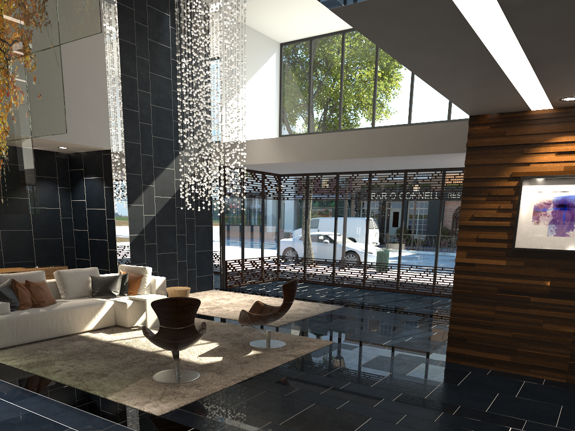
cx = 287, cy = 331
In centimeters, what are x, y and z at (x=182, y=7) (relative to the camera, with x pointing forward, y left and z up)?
(852, 184, 570)

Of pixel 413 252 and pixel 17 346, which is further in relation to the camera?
pixel 413 252

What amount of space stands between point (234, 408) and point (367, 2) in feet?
10.3

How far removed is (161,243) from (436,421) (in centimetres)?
732

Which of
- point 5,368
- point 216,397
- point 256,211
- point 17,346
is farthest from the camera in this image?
point 256,211

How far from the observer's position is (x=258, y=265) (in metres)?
12.5

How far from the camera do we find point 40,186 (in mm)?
8916

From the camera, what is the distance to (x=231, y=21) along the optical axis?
827 cm

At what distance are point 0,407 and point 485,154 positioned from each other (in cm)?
545

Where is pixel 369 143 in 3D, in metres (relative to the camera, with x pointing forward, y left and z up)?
(8.98, -1.52, 3.48)

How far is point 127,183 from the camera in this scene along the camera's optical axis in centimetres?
895

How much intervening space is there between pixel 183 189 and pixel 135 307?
3.88 m

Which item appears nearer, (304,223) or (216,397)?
(216,397)

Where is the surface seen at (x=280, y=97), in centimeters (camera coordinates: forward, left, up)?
(1239, 18, 599)

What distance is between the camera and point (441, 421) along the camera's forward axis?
415cm

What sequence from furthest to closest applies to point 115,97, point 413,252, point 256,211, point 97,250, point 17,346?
point 256,211 > point 413,252 > point 97,250 > point 115,97 > point 17,346

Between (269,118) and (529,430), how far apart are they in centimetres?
1055

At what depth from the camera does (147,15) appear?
28.9 ft

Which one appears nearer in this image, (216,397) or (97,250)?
(216,397)

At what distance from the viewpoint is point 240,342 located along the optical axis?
6.59m

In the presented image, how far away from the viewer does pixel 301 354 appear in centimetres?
606

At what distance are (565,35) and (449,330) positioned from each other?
338cm

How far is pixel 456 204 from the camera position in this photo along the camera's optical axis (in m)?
10.5
